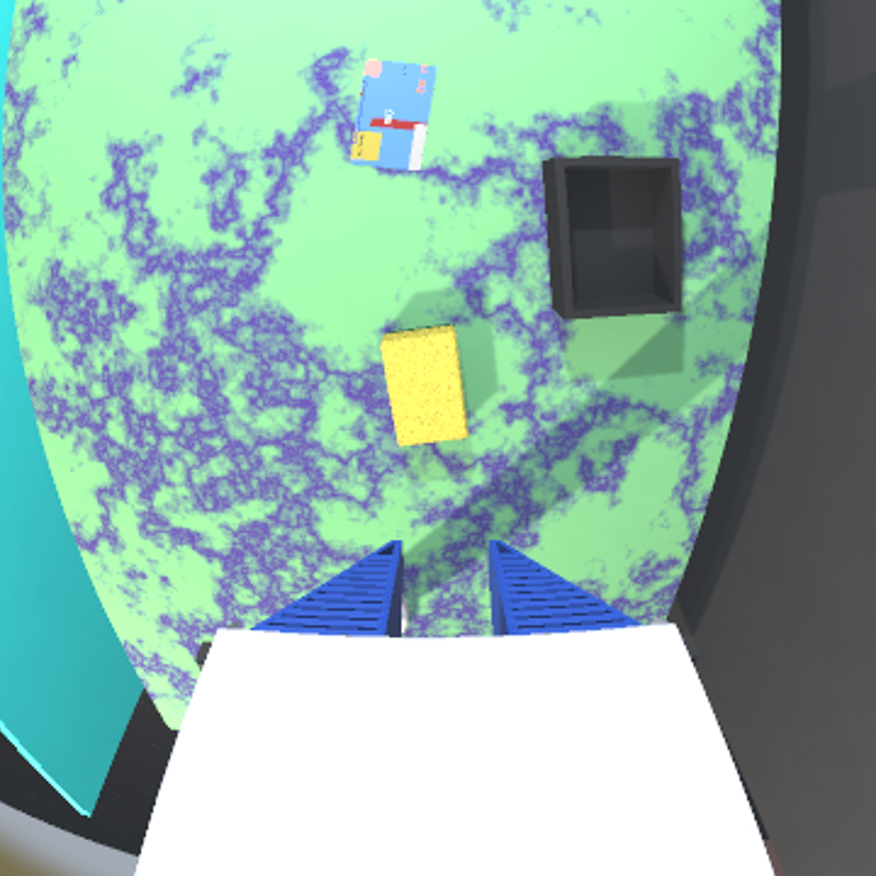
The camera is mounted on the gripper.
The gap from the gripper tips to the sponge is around 269 millimeters.
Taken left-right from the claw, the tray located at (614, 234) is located 135 millimeters right.
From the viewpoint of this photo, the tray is 375 millimeters away.
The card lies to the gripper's left.
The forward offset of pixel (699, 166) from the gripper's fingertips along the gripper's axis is 306 millimeters.
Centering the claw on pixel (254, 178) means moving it 148 millimeters left and 108 millimeters up.
